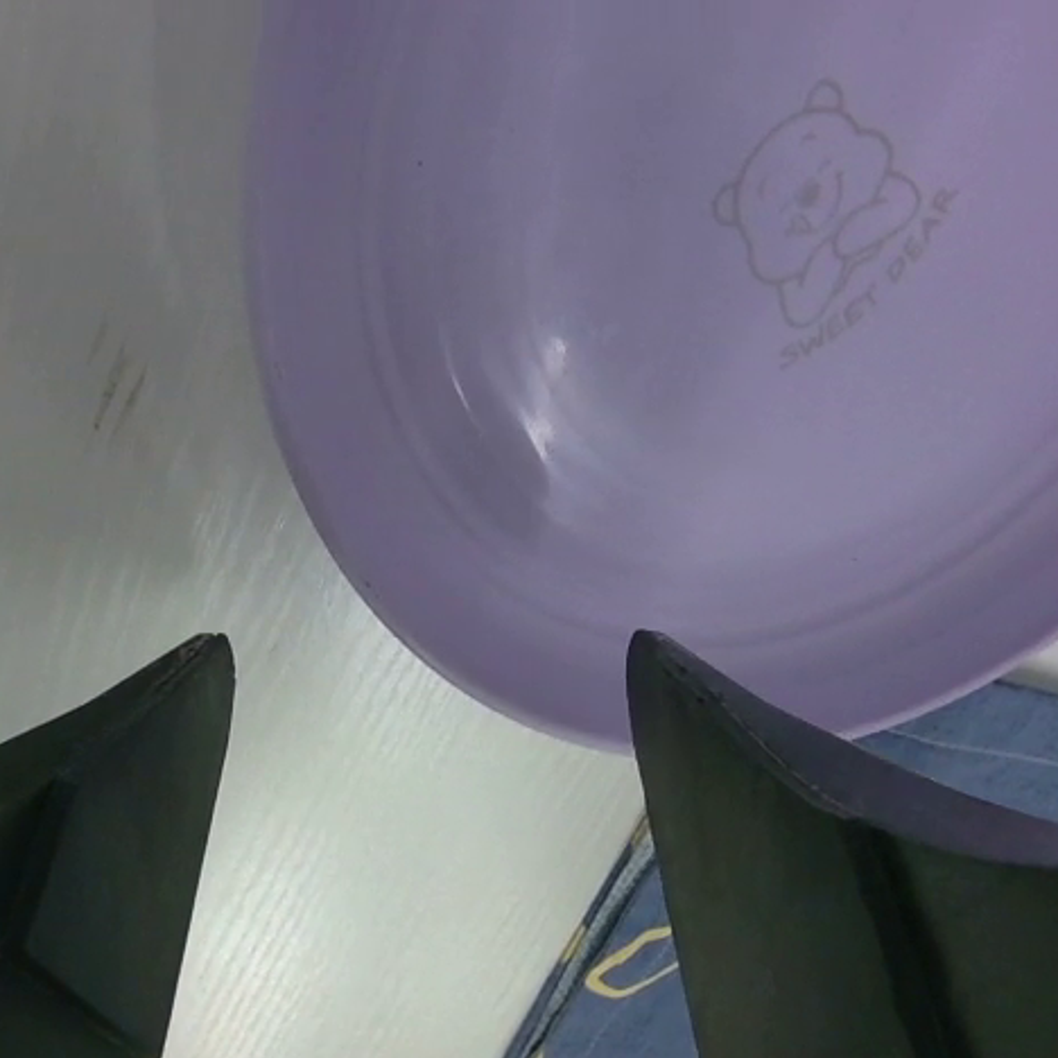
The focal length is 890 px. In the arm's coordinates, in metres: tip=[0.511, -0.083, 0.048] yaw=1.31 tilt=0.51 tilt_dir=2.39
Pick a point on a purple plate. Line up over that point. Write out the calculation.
Purple plate: pixel (704, 340)
Going straight down, the gripper lands at: (421, 647)
Offset right in the picture ≈ 0.057 m
Offset up in the picture ≈ 0.046 m
Picture right, in the arm's axes = (cos(yaw), sin(yaw)) = (cos(1.31), sin(1.31)) = (0.258, 0.966)
Picture up, in the arm's axes = (-sin(yaw), cos(yaw)) = (-0.966, 0.258)
Move = offset right × picture right + offset up × picture up = 0.057 × (0.258, 0.966) + 0.046 × (-0.966, 0.258) = (-0.030, 0.067) m
Goal = tip + move = (0.511, -0.083) + (-0.030, 0.067) = (0.481, -0.016) m
Distance to move = √((-0.030)² + 0.067²) = 0.073 m
Lined up before moving (within 0.02 m)? 0.073 ≥ 0.02, so no
